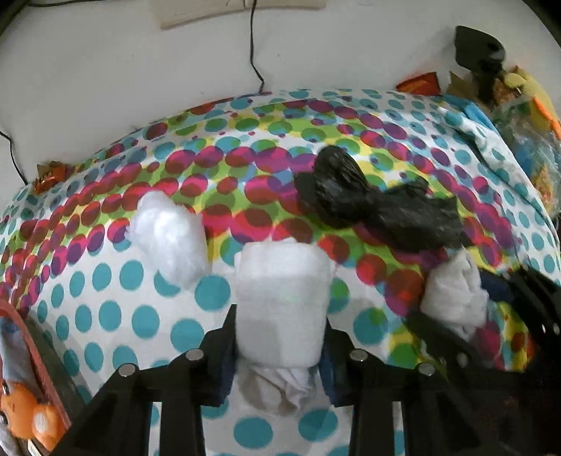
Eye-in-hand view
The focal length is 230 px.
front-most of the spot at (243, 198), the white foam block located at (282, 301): The white foam block located at (282, 301)
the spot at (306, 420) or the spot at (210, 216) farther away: The spot at (210, 216)
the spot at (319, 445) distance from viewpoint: 92mm
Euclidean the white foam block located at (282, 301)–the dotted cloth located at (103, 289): 156mm
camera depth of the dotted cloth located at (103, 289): 140mm
